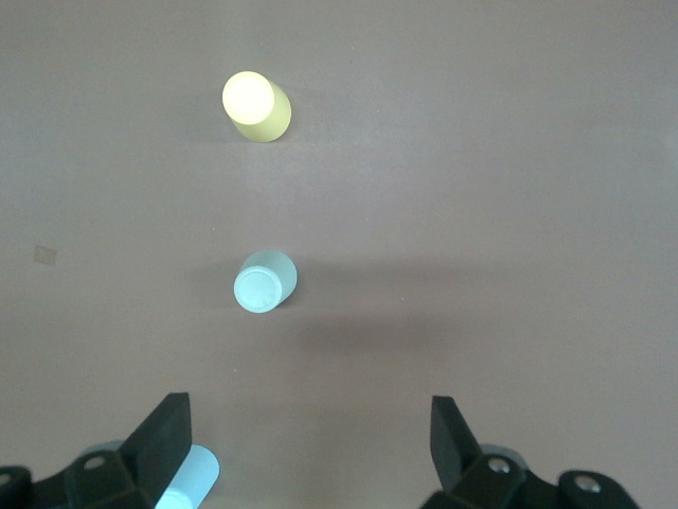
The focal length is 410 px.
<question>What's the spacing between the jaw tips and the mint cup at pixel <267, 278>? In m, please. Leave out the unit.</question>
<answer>0.320</answer>
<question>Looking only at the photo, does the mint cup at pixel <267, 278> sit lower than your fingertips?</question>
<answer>no</answer>
